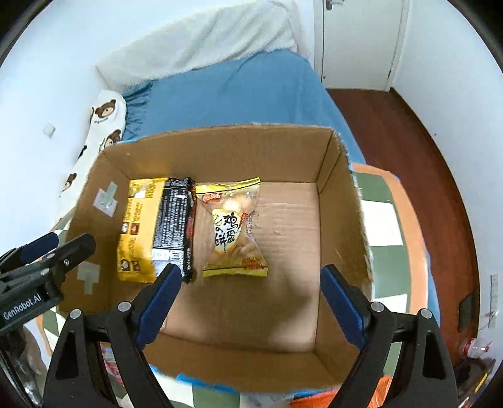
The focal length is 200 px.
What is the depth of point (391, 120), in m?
1.227
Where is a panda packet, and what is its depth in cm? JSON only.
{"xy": [236, 254], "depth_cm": 22.1}
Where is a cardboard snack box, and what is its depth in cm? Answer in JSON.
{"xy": [247, 333], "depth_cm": 21.0}
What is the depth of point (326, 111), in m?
0.725
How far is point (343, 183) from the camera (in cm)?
18.0
